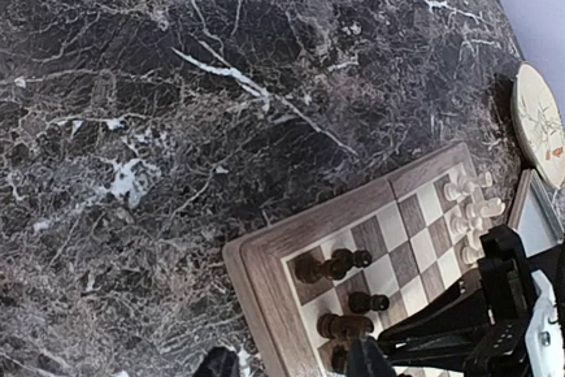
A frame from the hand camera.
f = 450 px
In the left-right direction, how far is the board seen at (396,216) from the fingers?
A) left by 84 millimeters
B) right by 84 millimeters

B

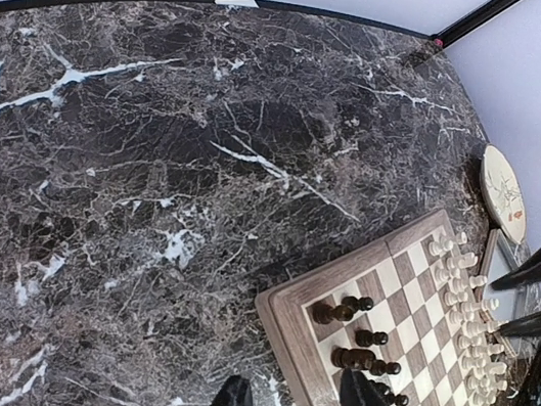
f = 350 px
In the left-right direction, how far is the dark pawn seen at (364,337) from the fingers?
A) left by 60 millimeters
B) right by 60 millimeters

B

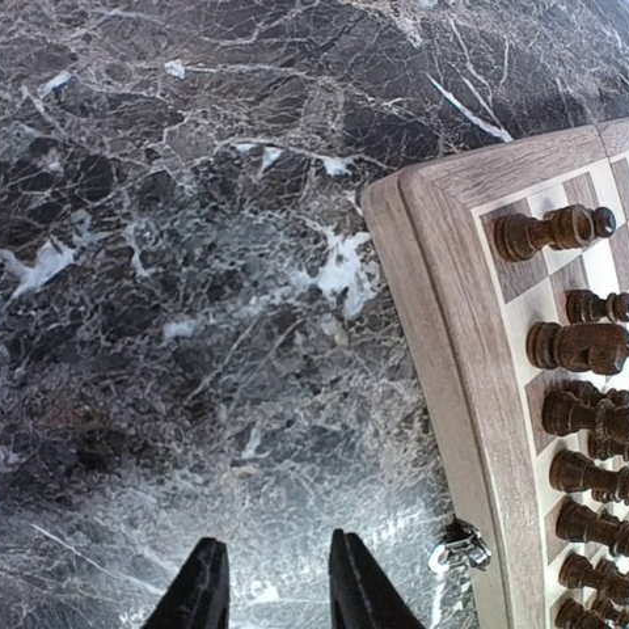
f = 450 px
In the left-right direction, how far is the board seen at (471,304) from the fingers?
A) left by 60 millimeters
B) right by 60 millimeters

B

